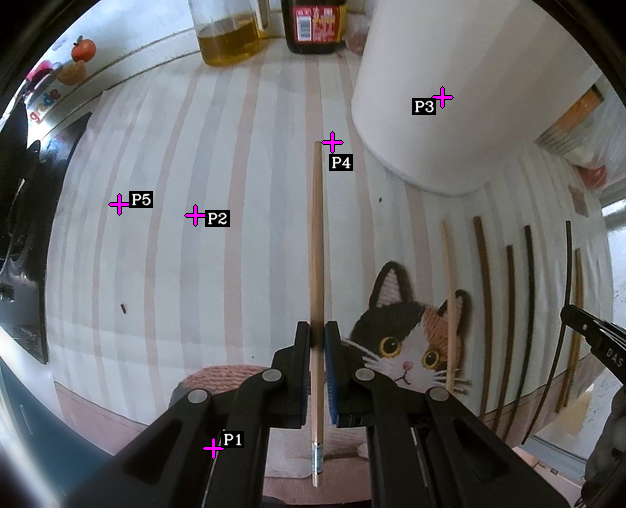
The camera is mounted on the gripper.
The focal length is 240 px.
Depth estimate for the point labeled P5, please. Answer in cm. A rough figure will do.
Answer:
The depth is 17 centimeters.
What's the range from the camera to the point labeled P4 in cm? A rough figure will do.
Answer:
I'd say 19 centimeters.
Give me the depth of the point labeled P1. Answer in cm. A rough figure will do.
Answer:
The point labeled P1 sits about 5 centimeters away.
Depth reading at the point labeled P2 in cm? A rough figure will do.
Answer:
Around 18 centimeters.
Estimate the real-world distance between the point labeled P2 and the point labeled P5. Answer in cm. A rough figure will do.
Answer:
Looks like 10 centimeters.
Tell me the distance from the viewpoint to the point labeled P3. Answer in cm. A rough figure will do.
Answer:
Its depth is about 9 centimeters.
